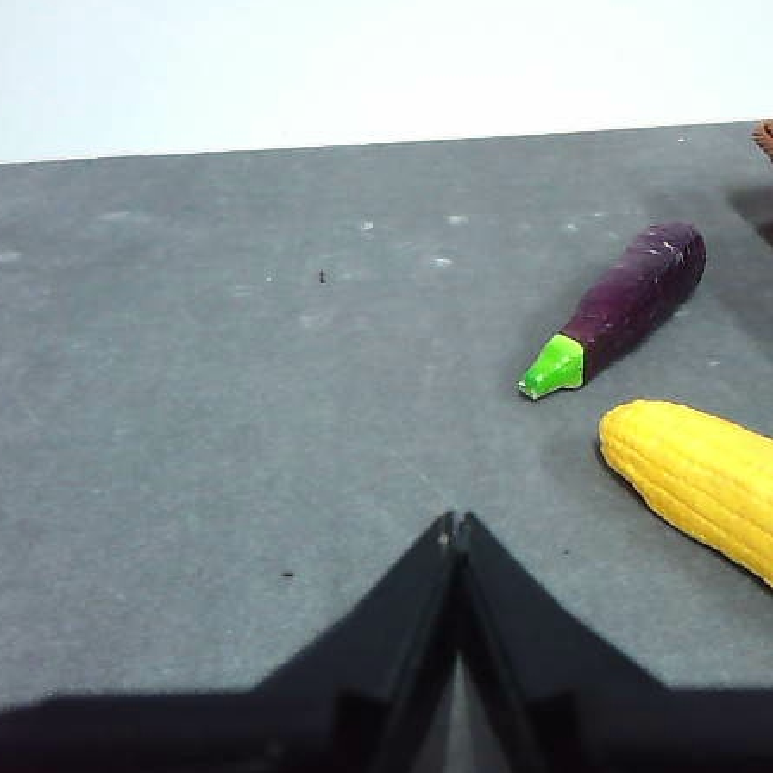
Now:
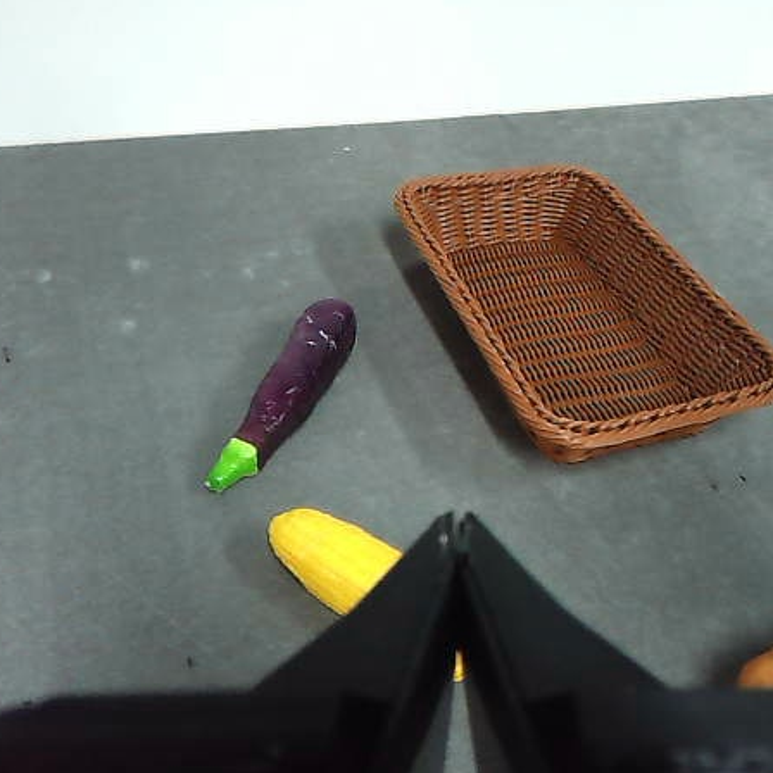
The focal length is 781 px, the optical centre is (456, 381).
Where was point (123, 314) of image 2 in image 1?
[439, 254]
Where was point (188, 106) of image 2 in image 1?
[517, 103]
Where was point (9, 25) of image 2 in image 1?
[362, 16]
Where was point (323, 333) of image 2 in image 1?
[668, 245]
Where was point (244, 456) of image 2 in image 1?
[568, 354]
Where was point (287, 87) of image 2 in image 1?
[619, 81]
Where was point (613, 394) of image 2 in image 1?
out of view
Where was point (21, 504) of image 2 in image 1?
[315, 390]
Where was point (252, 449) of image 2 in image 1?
[579, 348]
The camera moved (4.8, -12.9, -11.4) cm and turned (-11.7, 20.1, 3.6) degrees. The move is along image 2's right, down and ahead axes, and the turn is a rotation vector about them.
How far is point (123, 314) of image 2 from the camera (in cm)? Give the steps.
In image 1: (439, 254)
Lens distortion: small
Without the rotation = (439, 254) rotated by (11.7, -20.1, -3.6) degrees = (125, 74)
Shift in y = 74 - 314 = -240 px
Pixels from centre = 74 - 381 = -307 px
Depth = (focal length × move down - pixels from centre × move ahead) / shift = (781 × (-12.9) - (-307) × (-11.4)) / (-240) = (-10074.9 - 3499.8) / (-240) = -13574.7 / (-240) = 56.6 cm
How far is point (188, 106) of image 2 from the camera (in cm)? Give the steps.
In image 1: (517, 103)
Lens distortion: small
Without the rotation = (517, 103) rotated by (11.7, -20.1, -3.6) degrees = (202, -106)
Shift in y = -106 - 106 = -212 px
Pixels from centre = -106 - 381 = -487 px
Depth = (focal length × move down - pixels from centre × move ahead) / shift = (781 × (-12.9) - (-487) × (-11.4)) / (-212) = (-10074.9 - 5551.8) / (-212) = -15626.7 / (-212) = 73.7 cm
